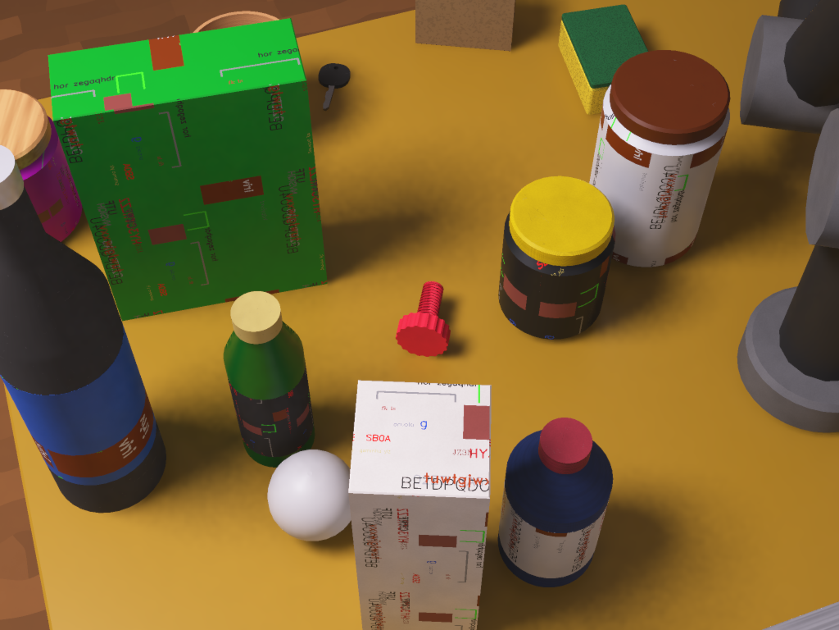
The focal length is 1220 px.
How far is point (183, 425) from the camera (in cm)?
85.6
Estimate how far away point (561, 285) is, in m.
0.838
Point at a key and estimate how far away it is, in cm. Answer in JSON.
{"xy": [333, 79], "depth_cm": 105.2}
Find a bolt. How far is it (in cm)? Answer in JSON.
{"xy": [425, 325], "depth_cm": 85.9}
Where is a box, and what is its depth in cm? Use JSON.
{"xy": [420, 503], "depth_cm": 62.0}
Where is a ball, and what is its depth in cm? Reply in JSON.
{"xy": [310, 495], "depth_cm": 76.2}
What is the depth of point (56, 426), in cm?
72.4
